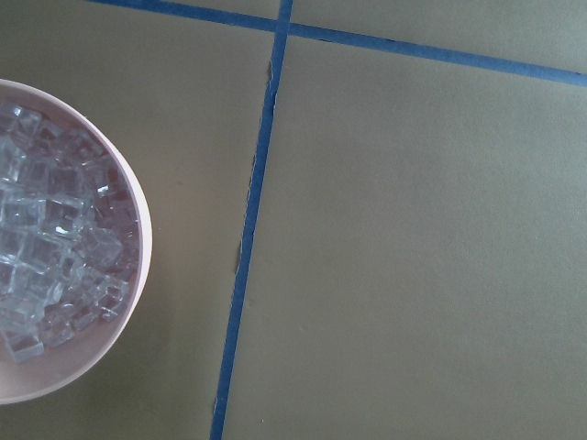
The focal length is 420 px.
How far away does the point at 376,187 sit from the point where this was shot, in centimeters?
35.6 centimeters

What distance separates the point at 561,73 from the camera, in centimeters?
35.3 centimeters

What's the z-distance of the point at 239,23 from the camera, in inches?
13.7 inches

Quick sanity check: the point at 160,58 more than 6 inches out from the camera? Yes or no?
Yes

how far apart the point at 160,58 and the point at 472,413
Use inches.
15.8 inches

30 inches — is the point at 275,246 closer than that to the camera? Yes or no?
Yes

